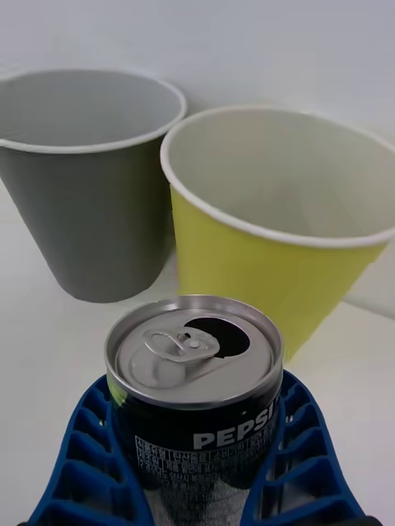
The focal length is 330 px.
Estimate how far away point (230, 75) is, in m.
0.337
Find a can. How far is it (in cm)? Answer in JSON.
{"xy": [197, 403], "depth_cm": 8.2}
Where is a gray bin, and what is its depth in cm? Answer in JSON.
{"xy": [86, 170], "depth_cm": 26.6}
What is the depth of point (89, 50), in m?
0.382
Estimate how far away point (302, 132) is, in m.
0.331
